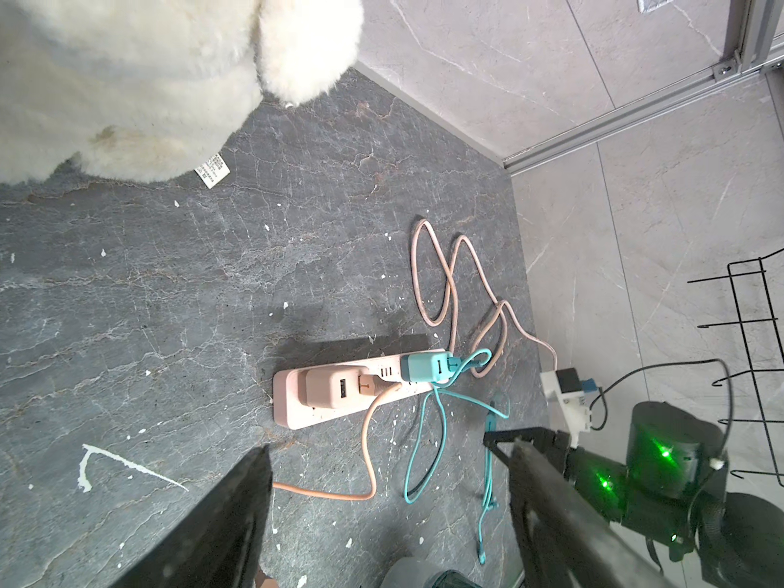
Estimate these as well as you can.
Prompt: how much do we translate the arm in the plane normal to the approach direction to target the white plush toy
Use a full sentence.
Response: To face the white plush toy head-on, the hand should translate 10.9 cm left and 9.3 cm up.

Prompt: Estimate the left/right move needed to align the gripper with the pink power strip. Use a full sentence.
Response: Lining my fingers up with the pink power strip takes a sideways move of 7.6 cm left.

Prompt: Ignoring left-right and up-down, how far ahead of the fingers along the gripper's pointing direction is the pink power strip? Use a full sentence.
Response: The forward distance from the fingertips along the approach axis to the pink power strip is 12.7 cm.

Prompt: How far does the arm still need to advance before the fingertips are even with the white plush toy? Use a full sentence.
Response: Along the tool axis, the white plush toy sits beyond the tool tip by 13.2 cm.

